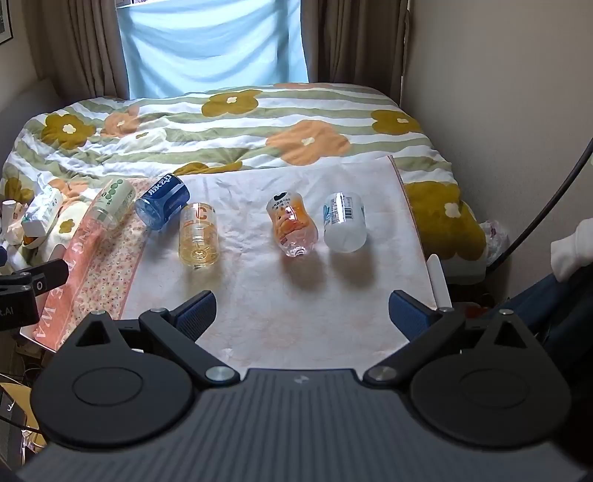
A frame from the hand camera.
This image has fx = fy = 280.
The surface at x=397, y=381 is 26.7 centimeters above the tabletop.
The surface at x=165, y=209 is 3.6 centimeters above the tabletop.
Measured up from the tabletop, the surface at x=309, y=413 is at 27.3 centimeters.
